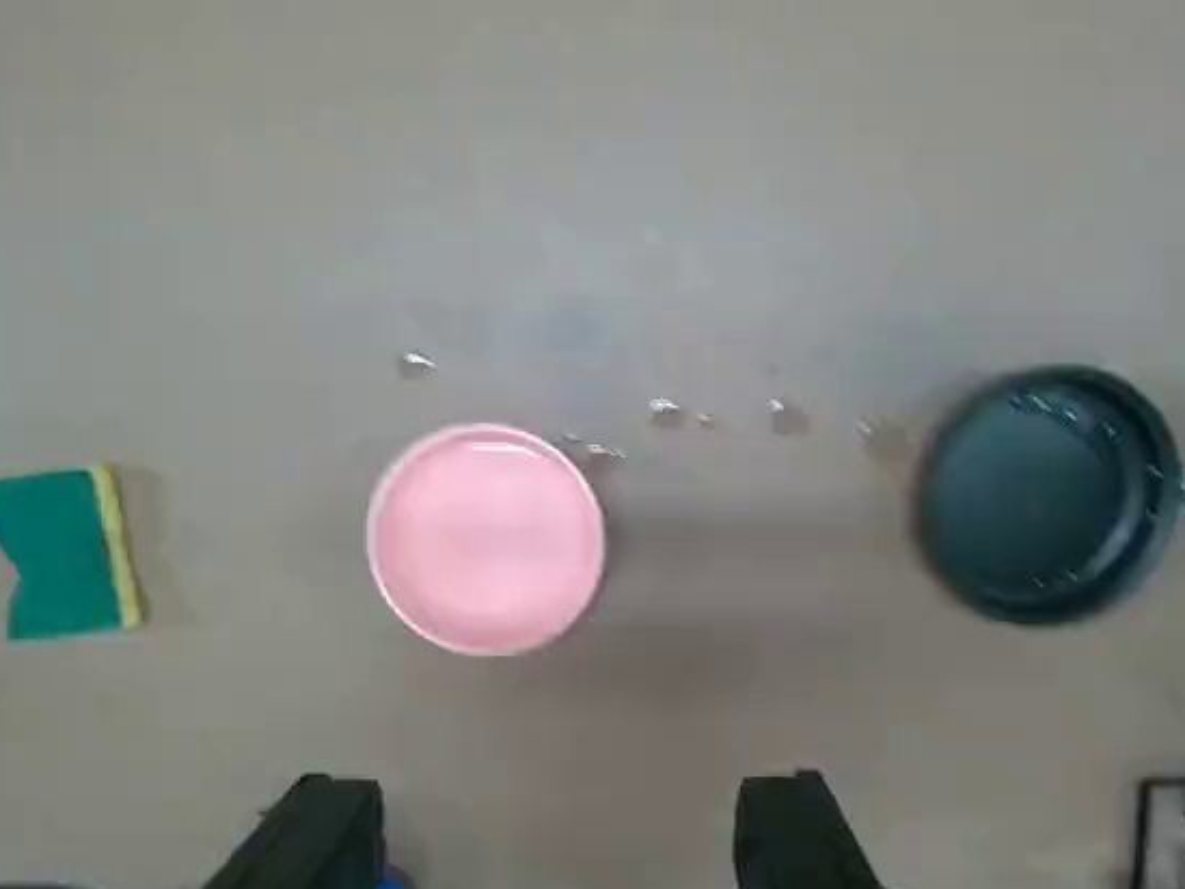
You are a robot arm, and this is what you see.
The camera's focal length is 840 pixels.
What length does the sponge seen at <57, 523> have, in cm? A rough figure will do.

Best guess, 10 cm.

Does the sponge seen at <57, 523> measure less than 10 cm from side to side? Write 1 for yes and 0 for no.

1

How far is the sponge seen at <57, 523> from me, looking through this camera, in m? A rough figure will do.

That's 0.51 m.

